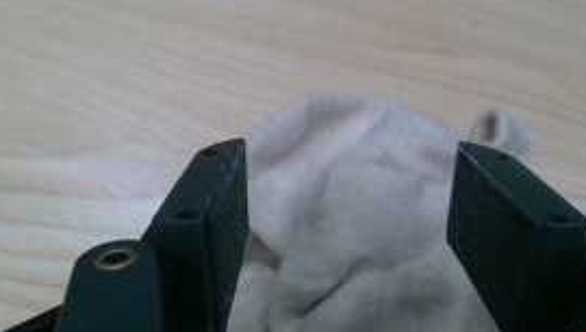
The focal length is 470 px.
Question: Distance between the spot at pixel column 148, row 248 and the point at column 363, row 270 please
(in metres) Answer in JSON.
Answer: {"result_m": 0.062}

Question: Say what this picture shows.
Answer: A crumpled piece of pale beige or greyish fabric lies on a light wood-grain surface, with two dark gripper fingers in the foreground.

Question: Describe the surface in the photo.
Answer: It is a light-coloured surface with a wood grain look.

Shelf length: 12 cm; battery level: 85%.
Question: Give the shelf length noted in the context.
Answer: The shelf length is noted as 12 cm.

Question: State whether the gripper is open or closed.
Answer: It is open.

